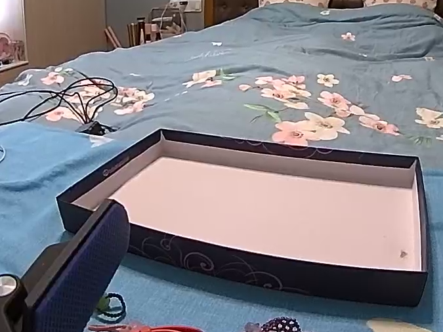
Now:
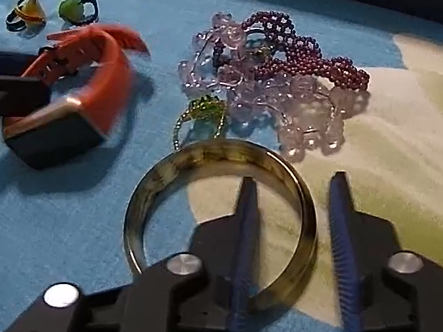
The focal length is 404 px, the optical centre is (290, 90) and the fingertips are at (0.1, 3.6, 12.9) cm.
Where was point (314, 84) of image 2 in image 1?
out of view
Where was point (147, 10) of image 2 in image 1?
[169, 309]
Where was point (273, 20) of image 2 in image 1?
[283, 323]
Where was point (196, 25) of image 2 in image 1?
[218, 326]
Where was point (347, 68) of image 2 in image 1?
out of view
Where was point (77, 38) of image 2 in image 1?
out of view
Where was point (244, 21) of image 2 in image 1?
[262, 326]
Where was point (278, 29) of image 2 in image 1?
[287, 328]
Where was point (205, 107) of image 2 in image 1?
out of view
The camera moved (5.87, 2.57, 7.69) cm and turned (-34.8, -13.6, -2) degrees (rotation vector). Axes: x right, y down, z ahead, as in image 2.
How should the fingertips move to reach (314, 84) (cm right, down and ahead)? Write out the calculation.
Same point in image 1: out of view, so can't triangulate
Estimated depth ≈ 15.7 cm
Right of the camera = (x − centre x) × depth ÷ focal length = (314 − 290) × 15.7 ÷ 404 = 0.9 cm
Down from the camera = (y − centre y) × depth ÷ focal length = (84 − 90) × 15.7 ÷ 404 = -0.2 cm
Offset = (right, down, depth) − fingertips = (0.9, -0.2, 15.7) − (0.1, 3.6, 12.9) = (0.8, -3.8, 2.8) cm
Between the fingers? no
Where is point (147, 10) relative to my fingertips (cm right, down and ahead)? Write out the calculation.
Same point in image 1: (169, 309)
Lens distortion: too large to triangulate
Estimated depth ≈ 20.7 cm
Right of the camera ≈ -7.8 cm
Down from the camera ≈ -4.4 cm
Offset = (right, down, depth) − fingertips = (-7.8, -4.4, 20.7) − (0.1, 3.6, 12.9) = (-7.9, -8.0, 7.8) cm
Between the fingers? no
